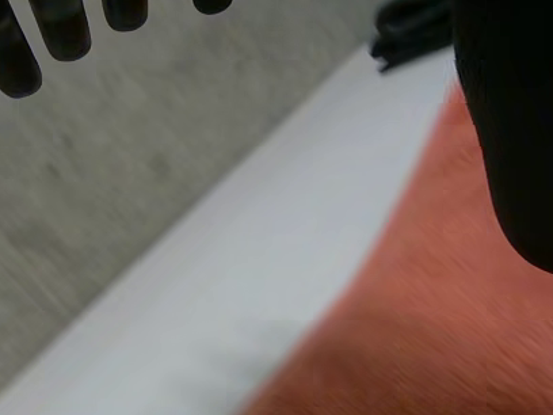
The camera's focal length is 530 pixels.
Is pixel (239, 262) in front of pixel (98, 2), as seen from the camera? Return a boolean.
Answer: True
Depth reading at pixel (148, 227)?
Answer: Pixel (148, 227) sits about 0.663m away.
Looking at this photo, is pixel (235, 408) or pixel (308, 18) farther from where the picture was taken?
Answer: Pixel (308, 18) is the more distant one.
